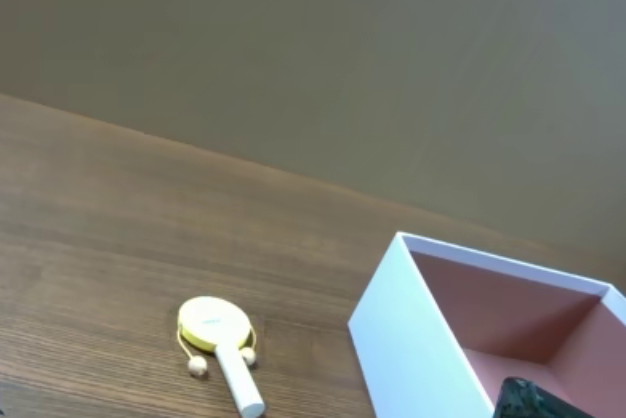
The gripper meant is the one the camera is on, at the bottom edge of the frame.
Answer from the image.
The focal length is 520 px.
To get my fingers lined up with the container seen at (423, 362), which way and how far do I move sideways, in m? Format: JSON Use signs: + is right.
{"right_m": 0.102}
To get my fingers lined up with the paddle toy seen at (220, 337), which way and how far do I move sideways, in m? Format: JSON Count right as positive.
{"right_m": -0.019}
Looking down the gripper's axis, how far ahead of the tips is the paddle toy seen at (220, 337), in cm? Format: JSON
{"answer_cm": 20.0}
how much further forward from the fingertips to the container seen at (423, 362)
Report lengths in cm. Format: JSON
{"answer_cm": 16.6}
